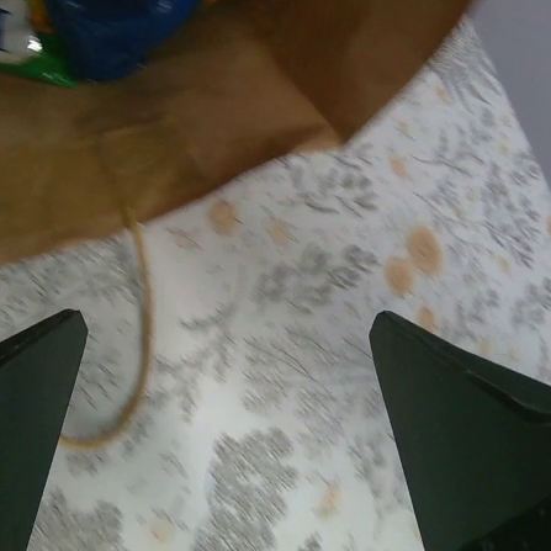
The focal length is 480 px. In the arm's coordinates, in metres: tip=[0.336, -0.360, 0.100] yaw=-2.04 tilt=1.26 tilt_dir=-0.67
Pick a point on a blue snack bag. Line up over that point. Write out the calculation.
Blue snack bag: pixel (114, 9)
Spot straight below the gripper: (123, 353)
Offset right in the image ≈ -0.034 m
Offset up in the image ≈ 0.141 m
Image right, in the arm's axes = (cos(yaw), sin(yaw)) = (cos(-2.04), sin(-2.04)) = (-0.452, -0.892)
Image up, in the arm's axes = (-sin(yaw), cos(yaw)) = (0.892, -0.452)
Move = offset right · image right + offset up · image up = -0.034 · (-0.452, -0.892) + 0.141 · (0.892, -0.452) = (0.141, -0.033) m
New position = tip + move = (0.336, -0.360) + (0.141, -0.033) = (0.477, -0.393) m
Length of the move = √(0.141² + (-0.033)²) = 0.145 m
Lined up before moving (within 0.02 m)? 0.145 ≥ 0.02, so no
